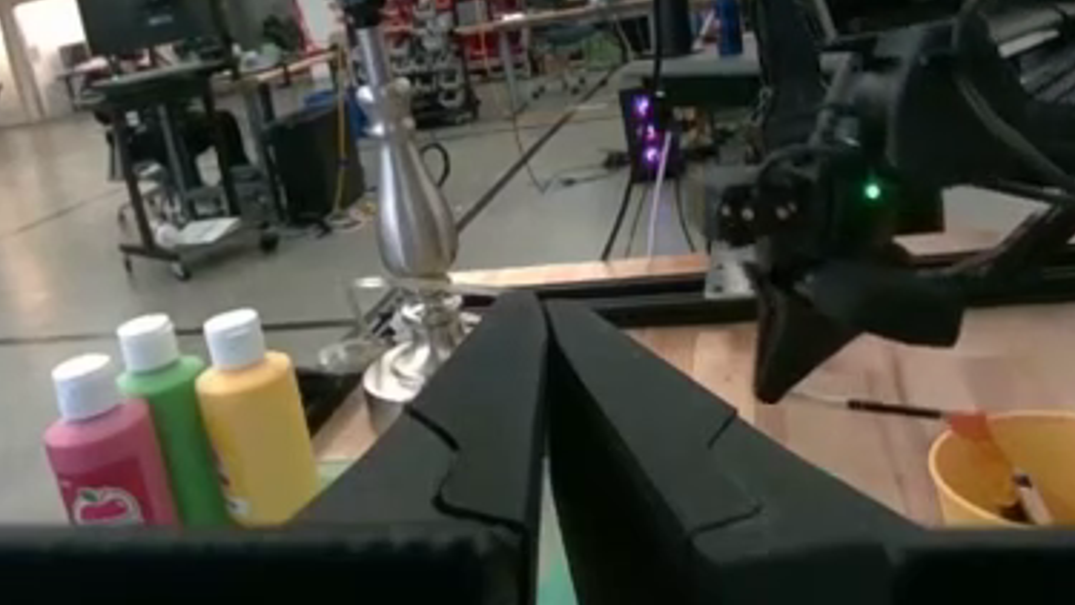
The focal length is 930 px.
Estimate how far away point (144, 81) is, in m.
3.476
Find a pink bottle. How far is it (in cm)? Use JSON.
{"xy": [107, 460], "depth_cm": 42.4}
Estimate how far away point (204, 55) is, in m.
3.599
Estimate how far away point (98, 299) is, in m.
3.355
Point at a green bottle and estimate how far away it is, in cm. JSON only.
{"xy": [156, 379], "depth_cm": 44.7}
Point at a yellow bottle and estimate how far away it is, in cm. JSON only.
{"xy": [247, 388], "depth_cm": 45.4}
